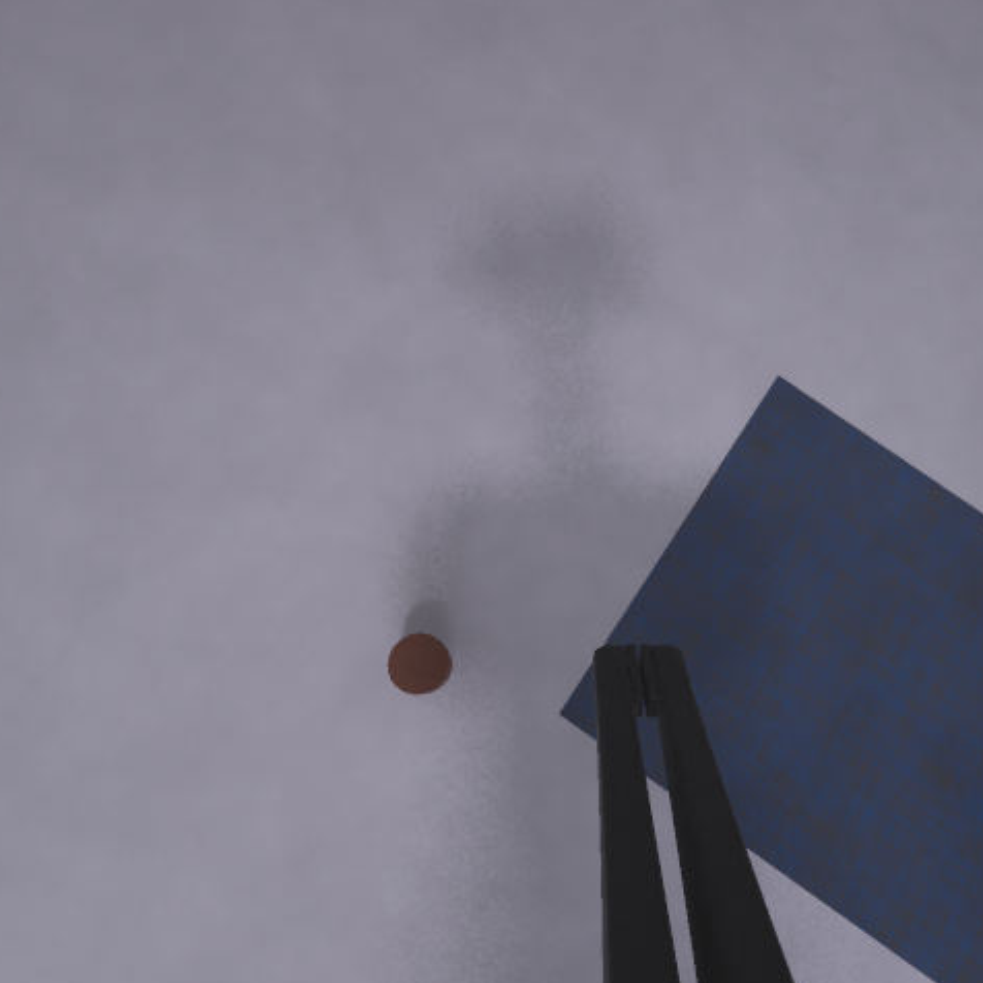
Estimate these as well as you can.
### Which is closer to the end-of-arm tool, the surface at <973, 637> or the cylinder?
The cylinder

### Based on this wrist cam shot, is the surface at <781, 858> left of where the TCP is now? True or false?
False

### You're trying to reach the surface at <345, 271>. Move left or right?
Left

